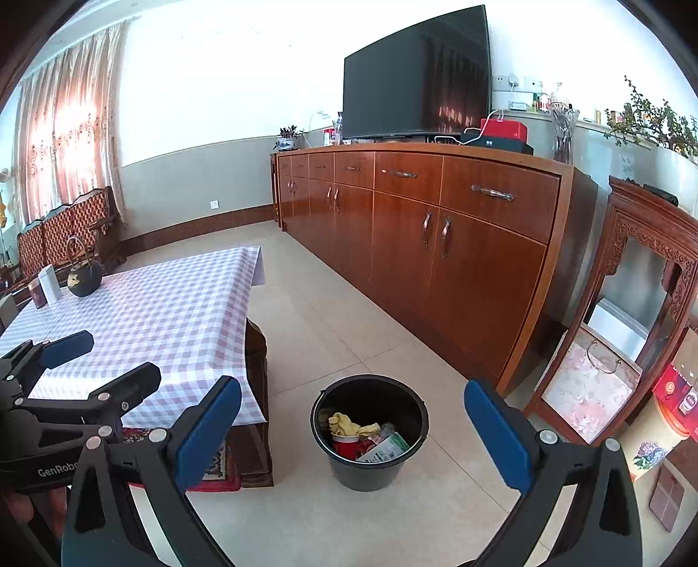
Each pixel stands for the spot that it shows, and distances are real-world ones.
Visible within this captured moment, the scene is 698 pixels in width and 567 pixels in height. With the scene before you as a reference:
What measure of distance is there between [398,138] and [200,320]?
1333 millimetres

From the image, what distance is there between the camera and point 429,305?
0.98 metres

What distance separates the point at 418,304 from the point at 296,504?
2.702 ft

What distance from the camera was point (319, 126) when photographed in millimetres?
2160

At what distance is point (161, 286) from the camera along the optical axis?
55.9 cm

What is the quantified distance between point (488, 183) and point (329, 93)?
2.07 meters

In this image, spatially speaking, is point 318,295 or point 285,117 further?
point 285,117

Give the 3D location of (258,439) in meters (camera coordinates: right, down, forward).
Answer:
(-0.207, 0.309, 0.514)

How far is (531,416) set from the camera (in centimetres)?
70.9

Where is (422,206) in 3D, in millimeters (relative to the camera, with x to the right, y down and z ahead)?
(248, -329, 870)

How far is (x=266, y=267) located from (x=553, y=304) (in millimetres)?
1649

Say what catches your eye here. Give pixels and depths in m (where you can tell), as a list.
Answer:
- black bucket (410, 410): 0.571 m
- television (415, 74): 0.931 m
- tiled floor (332, 332): 1.158 m
- green-and-white carton (386, 447): 0.526 m
- carved wooden stand (646, 279)
- red box (502, 129): 0.596 m

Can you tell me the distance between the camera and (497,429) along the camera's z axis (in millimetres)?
77

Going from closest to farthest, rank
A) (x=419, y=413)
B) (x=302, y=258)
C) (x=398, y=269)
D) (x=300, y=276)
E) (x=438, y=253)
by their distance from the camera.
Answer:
(x=419, y=413), (x=438, y=253), (x=398, y=269), (x=300, y=276), (x=302, y=258)

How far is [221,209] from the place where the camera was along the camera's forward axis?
8.392ft

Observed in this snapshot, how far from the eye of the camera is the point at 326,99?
1930mm

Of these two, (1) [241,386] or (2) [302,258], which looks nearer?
(1) [241,386]

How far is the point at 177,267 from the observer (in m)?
0.66
